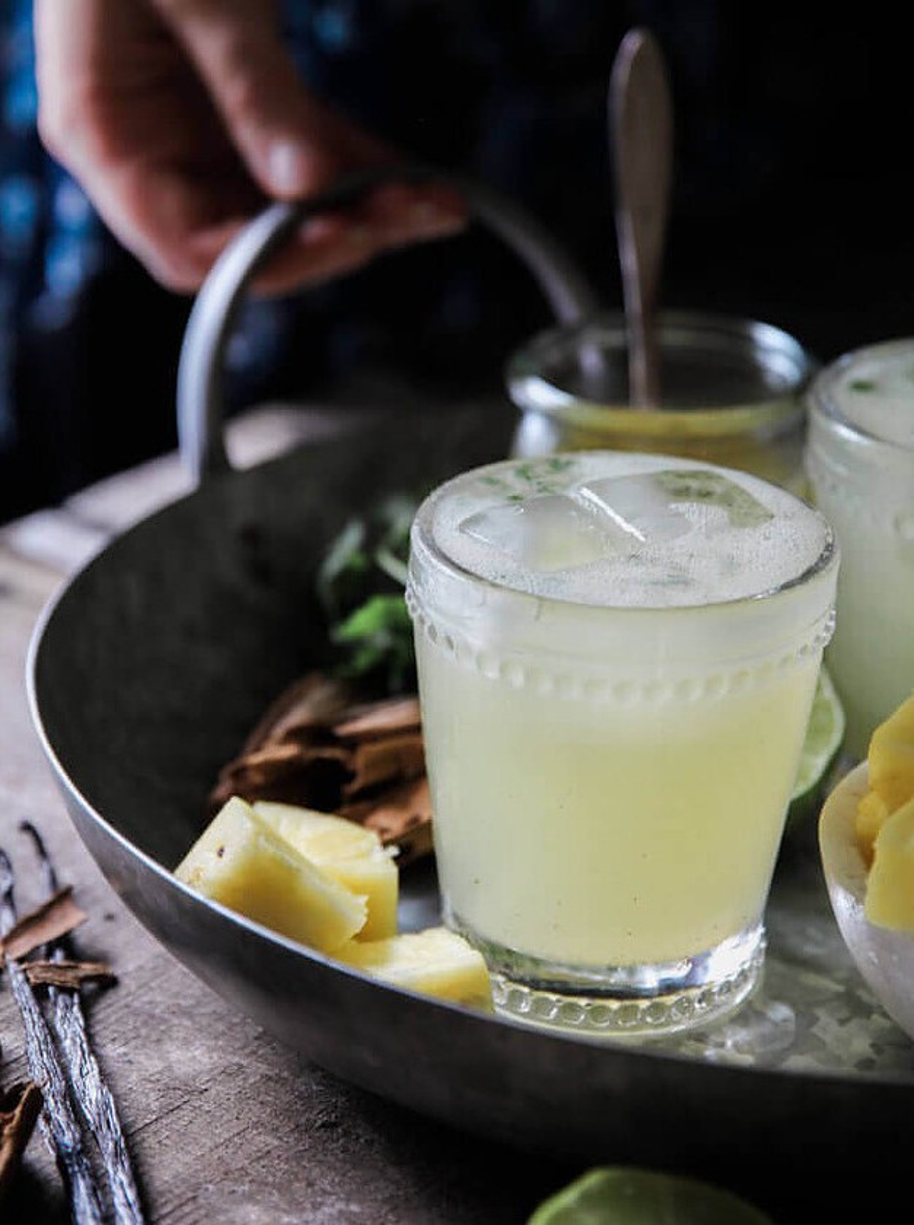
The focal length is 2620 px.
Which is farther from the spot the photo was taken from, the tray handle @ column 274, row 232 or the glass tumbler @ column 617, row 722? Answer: Between the tray handle @ column 274, row 232 and the glass tumbler @ column 617, row 722, the one lying at greater depth is the tray handle.
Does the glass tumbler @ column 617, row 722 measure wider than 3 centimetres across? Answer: Yes
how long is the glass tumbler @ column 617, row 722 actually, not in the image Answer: End to end, the glass tumbler @ column 617, row 722 spans about 11.2 centimetres.
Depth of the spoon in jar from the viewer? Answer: The camera is separated from the spoon in jar by 64.9 centimetres.
